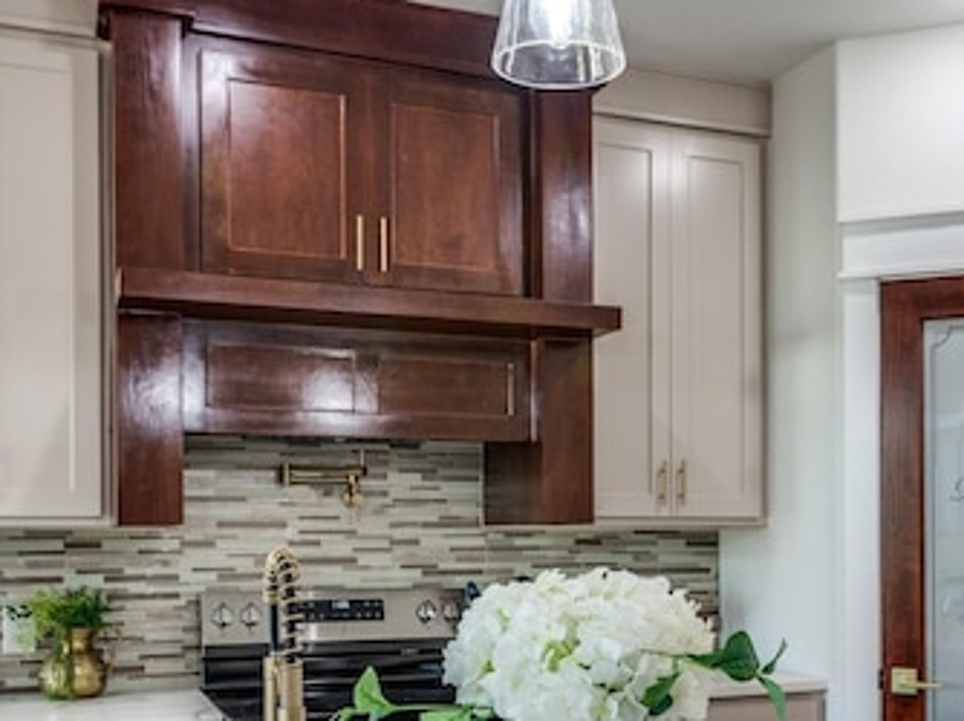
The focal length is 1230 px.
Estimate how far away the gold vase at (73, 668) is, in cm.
303.8
